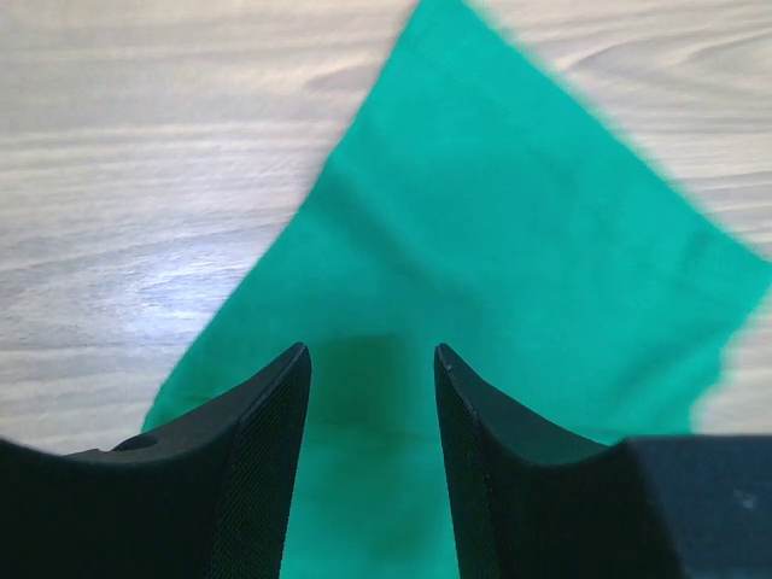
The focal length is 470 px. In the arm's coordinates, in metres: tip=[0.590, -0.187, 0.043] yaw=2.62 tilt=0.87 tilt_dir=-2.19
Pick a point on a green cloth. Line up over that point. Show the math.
Green cloth: at (478, 217)
Spot straight below the gripper: (366, 339)
Offset right in the picture ≈ 0.042 m
Offset up in the picture ≈ 0.044 m
Picture right, in the arm's axes = (cos(yaw), sin(yaw)) = (cos(2.62), sin(2.62)) = (-0.867, 0.498)
Picture up, in the arm's axes = (-sin(yaw), cos(yaw)) = (-0.498, -0.867)
Move = offset right · picture right + offset up · picture up = 0.042 · (-0.867, 0.498) + 0.044 · (-0.498, -0.867) = (-0.058, -0.017) m
Target = tip + move = (0.590, -0.187) + (-0.058, -0.017) = (0.532, -0.204) m
Distance to move = √((-0.058)² + (-0.017)²) = 0.060 m
Lined up before moving (within 0.02 m)? 0.060 ≥ 0.02, so no
